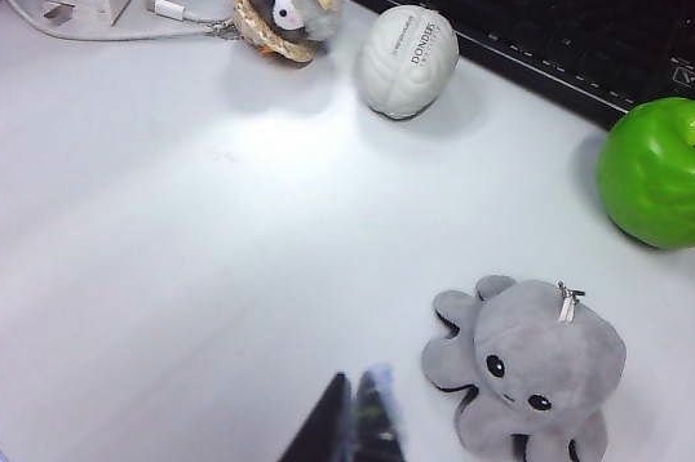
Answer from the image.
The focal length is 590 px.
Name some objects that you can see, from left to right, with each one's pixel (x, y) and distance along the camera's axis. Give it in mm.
- white brain stress ball: [410, 54], 341 mm
- gray octopus plush: [535, 363], 225 mm

